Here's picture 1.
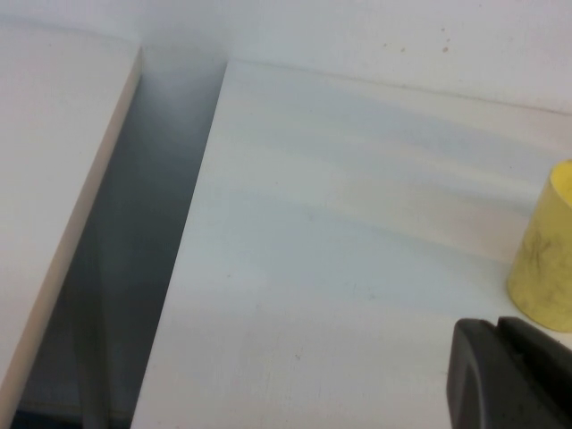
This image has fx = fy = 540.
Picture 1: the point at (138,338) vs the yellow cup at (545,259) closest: the yellow cup at (545,259)
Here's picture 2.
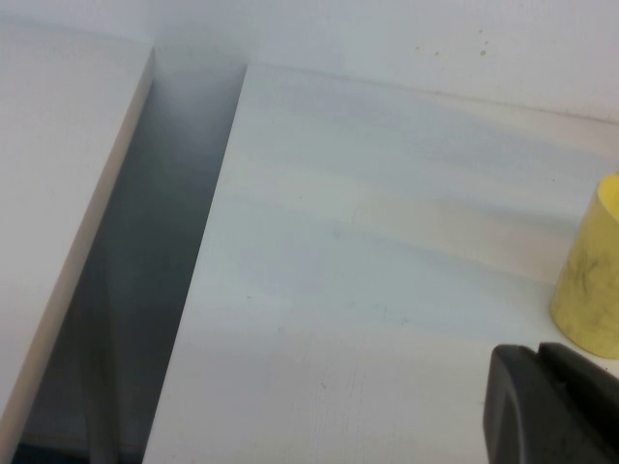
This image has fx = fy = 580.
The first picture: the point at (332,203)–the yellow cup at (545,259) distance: 6.3 in
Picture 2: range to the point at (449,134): 21.5 in
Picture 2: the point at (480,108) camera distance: 23.6 in
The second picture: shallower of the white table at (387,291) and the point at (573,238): the white table at (387,291)
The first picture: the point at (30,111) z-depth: 18.4 in
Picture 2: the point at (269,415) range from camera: 11.3 in
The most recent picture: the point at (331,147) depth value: 19.7 in
